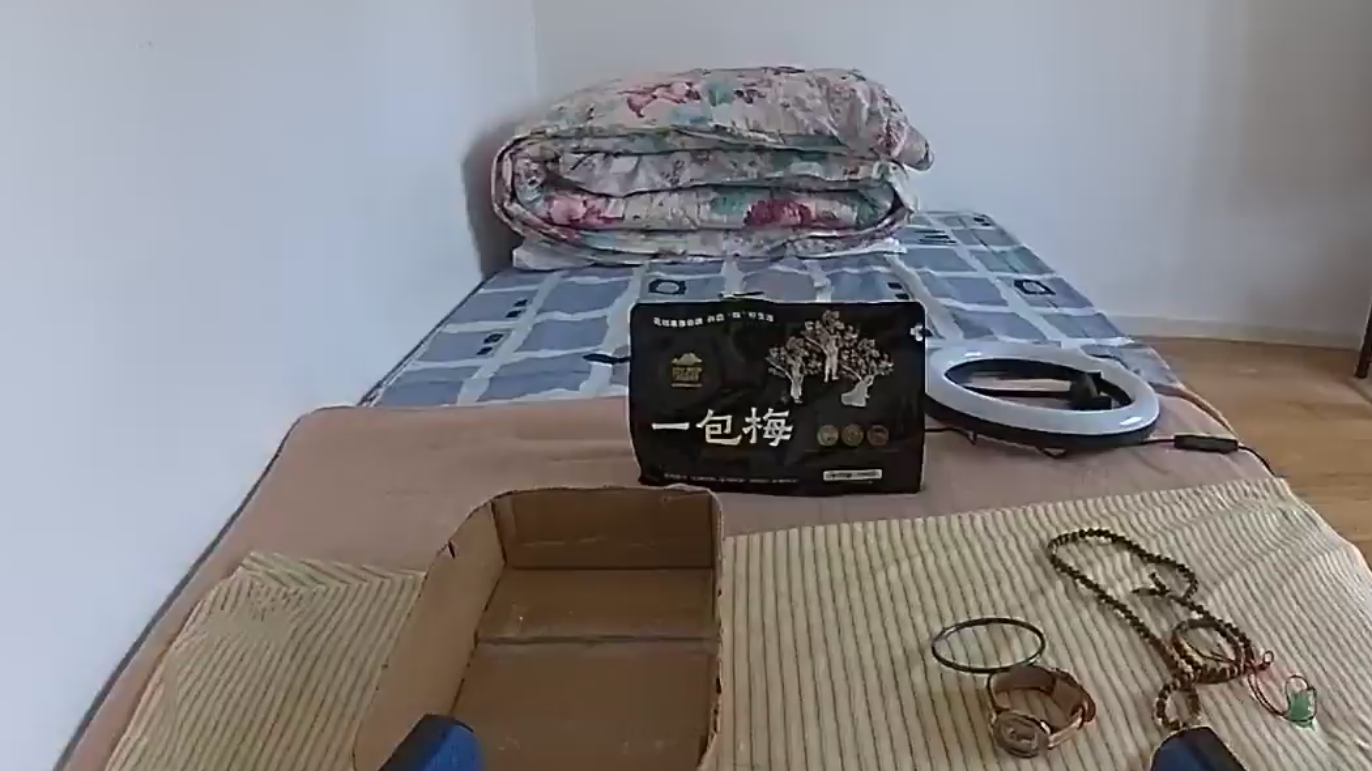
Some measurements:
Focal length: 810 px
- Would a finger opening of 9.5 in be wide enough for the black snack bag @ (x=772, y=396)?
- Yes
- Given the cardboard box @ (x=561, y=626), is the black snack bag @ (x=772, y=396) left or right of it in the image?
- Right
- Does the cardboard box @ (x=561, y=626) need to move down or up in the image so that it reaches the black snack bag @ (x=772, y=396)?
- Up
